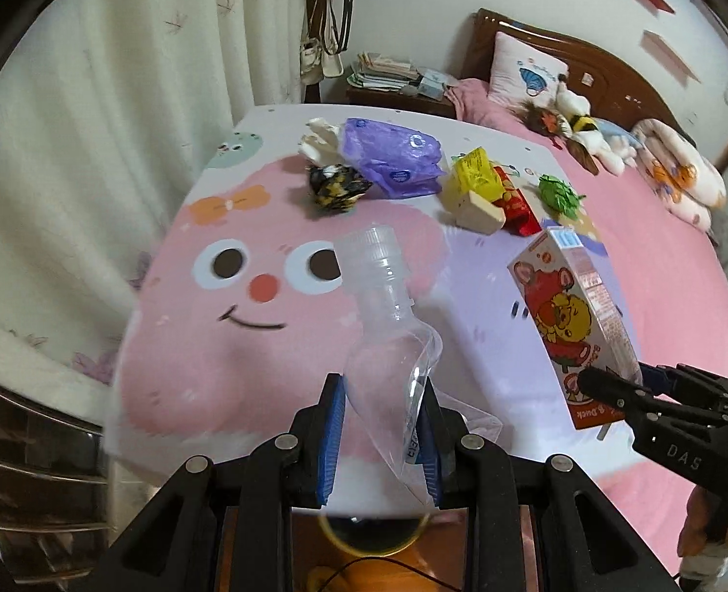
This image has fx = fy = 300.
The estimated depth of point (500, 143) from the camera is 44.9 cm.
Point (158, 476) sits 16.4 cm from the camera.
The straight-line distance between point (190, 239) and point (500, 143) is 50.4 cm.
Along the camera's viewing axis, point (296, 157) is 36.2 cm out.
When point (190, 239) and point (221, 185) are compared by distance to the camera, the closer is point (190, 239).
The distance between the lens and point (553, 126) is 82.4 cm.
